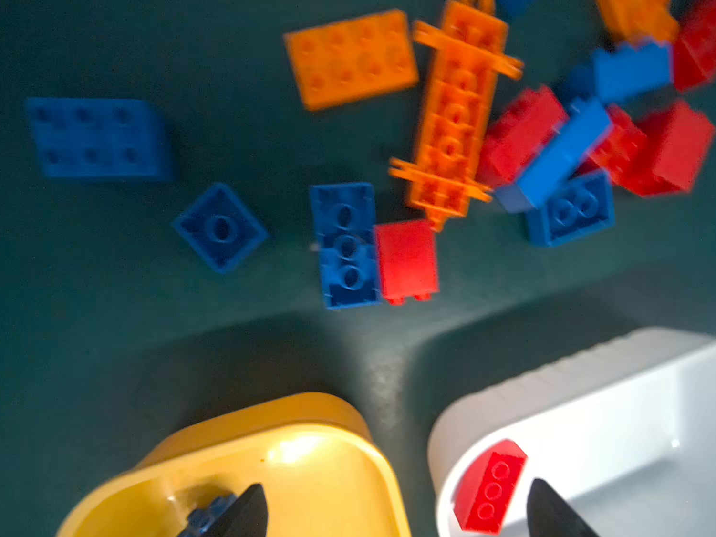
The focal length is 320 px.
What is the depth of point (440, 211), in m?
0.189
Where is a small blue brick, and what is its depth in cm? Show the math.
Location: (342, 202)
Edge pixels: (319, 247), (373, 243)
Size in pixels = √((373 − 319)² + (247 − 243)²) = 54 px
Actual size ≈ 3.1 cm
Distance = focal length × actual size / size in pixels = 320 × 3.1 / 54 = 18.4 cm
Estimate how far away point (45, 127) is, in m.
0.148
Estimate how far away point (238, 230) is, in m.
0.172
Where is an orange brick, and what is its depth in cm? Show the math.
Location: (352, 59)
Edge pixels: (294, 73), (411, 46)
Size in pixels = √((411 − 294)² + (73 − 46)²) = 120 px
Actual size ≈ 6.6 cm
Distance = focal length × actual size / size in pixels = 320 × 6.6 / 120 = 17.6 cm
